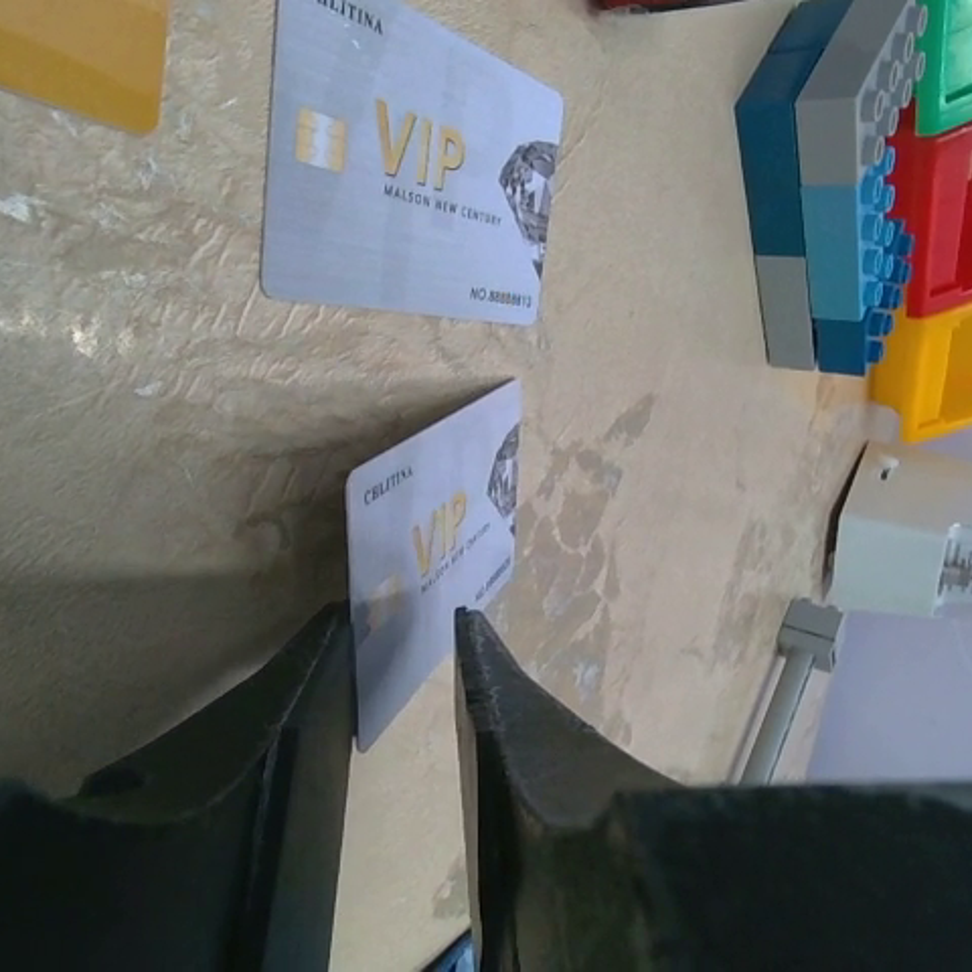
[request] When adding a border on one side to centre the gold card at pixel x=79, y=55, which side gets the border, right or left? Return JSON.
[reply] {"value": "left"}
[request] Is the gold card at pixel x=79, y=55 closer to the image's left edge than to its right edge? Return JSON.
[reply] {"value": "yes"}
